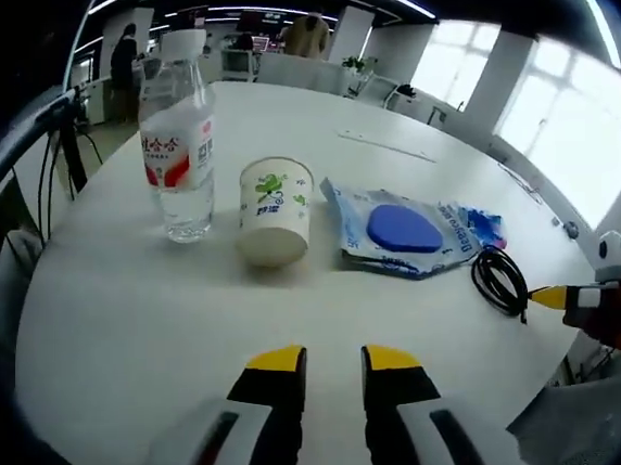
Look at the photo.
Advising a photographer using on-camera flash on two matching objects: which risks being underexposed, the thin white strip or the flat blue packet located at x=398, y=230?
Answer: the thin white strip
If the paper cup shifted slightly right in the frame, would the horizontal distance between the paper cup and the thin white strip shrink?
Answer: yes
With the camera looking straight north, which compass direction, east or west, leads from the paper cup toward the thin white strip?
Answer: east
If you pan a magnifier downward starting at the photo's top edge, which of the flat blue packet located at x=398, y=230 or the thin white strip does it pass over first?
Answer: the thin white strip
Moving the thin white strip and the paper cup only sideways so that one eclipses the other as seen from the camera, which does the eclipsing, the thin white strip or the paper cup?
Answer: the paper cup
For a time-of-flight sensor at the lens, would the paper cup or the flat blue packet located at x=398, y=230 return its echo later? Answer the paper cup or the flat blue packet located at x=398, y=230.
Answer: the flat blue packet
